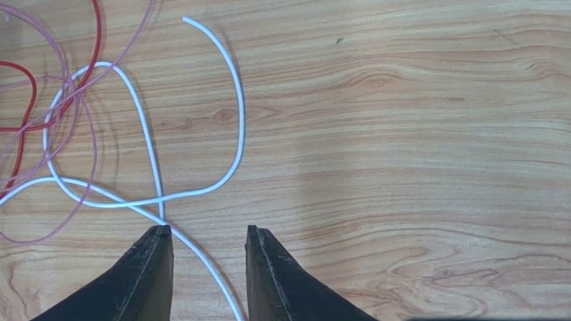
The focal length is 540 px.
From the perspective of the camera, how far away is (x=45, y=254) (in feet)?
0.80

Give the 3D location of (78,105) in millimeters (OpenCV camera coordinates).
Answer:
(-99, -26, 245)

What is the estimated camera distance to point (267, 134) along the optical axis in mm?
229

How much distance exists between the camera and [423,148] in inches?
8.62

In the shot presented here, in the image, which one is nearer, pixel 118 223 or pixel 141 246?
pixel 141 246

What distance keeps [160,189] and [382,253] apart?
98mm

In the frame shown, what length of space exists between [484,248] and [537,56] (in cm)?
7.4

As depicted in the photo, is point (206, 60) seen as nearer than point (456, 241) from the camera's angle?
No

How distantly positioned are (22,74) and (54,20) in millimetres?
31

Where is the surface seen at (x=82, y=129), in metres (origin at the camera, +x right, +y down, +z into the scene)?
(-0.097, -0.015, 0.244)

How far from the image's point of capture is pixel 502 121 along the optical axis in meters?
0.21

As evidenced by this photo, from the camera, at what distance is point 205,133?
0.23 metres

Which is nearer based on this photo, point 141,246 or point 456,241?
point 141,246

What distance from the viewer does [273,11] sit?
0.761ft

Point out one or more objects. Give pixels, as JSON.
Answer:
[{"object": "white cable", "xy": [241, 117]}]

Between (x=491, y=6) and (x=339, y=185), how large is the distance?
89mm

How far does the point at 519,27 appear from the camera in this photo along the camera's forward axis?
8.50 inches

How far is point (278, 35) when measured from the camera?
0.758 ft
